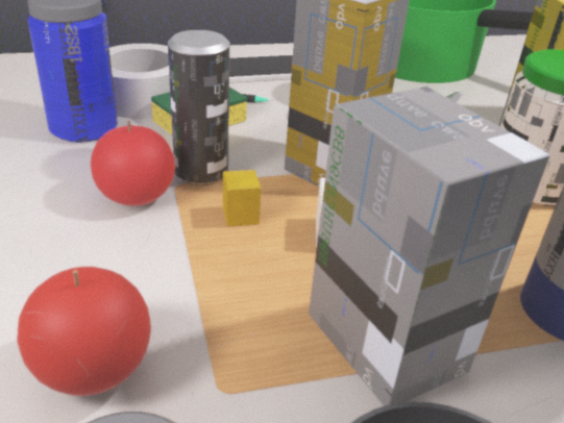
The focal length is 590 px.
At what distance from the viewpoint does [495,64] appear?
882 millimetres

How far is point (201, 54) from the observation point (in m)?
0.487

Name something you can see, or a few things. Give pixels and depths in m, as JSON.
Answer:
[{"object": "block", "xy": [241, 198], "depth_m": 0.496}, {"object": "jar", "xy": [73, 63], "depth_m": 0.565}, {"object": "box", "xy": [416, 235], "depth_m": 0.300}, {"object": "can", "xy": [199, 105], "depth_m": 0.512}]

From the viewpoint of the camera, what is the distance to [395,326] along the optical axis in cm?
33.5

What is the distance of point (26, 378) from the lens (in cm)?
36.6

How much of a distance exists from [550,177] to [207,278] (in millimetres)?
324

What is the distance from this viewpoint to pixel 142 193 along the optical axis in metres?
0.499

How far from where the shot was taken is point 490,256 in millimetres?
326

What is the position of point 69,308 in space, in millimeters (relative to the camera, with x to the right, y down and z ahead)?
(-118, 54, 323)

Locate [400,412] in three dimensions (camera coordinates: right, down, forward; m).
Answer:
(0.064, 0.108, 0.319)

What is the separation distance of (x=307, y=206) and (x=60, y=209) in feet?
0.723

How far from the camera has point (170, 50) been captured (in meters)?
0.496

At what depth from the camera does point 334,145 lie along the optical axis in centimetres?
34.6

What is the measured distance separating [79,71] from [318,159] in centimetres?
24.8
